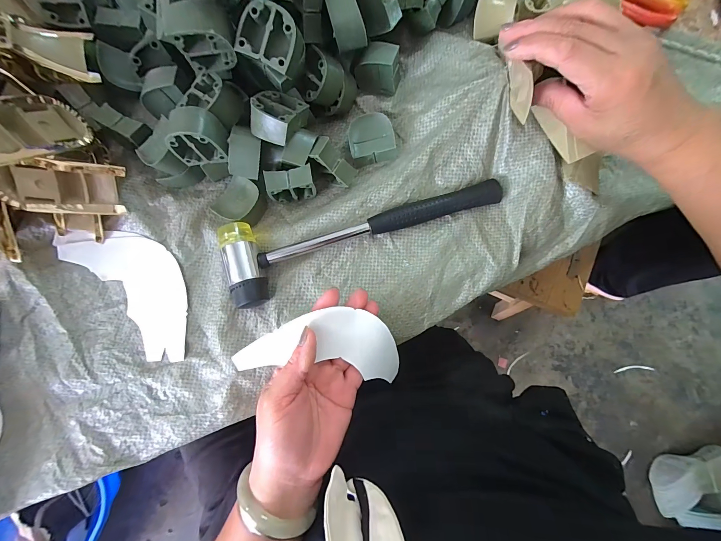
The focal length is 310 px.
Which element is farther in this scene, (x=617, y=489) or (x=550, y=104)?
(x=617, y=489)

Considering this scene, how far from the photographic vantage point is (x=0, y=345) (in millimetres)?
281

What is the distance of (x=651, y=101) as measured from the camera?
0.21 meters

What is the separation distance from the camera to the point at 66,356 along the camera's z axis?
0.935 feet

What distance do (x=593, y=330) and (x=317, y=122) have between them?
1.08 metres

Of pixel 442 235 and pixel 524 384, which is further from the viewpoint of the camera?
pixel 524 384

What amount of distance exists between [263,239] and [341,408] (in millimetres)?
177

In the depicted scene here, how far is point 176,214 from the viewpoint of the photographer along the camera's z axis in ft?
1.01

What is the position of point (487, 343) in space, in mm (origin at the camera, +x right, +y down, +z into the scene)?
(405, 234, 981)

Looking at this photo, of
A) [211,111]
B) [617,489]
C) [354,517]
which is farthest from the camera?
[617,489]

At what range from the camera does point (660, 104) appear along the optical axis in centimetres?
21.8

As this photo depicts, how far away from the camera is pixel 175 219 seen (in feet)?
1.01

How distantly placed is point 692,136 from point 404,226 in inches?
8.71

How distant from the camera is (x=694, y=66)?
0.32 m

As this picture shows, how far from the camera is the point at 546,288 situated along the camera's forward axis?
56.5 cm

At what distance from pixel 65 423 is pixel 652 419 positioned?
4.488 feet

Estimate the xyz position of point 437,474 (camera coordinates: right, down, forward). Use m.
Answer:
(0.066, 0.175, 0.263)

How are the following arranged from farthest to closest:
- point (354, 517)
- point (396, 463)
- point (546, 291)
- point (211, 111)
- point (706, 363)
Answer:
1. point (706, 363)
2. point (546, 291)
3. point (396, 463)
4. point (211, 111)
5. point (354, 517)

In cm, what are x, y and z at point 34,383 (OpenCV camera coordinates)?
(-29.9, 10.4, 28.1)

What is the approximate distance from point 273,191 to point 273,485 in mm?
242

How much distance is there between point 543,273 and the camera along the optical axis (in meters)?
0.57

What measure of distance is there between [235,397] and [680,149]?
1.350 ft

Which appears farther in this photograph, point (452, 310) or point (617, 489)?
point (617, 489)
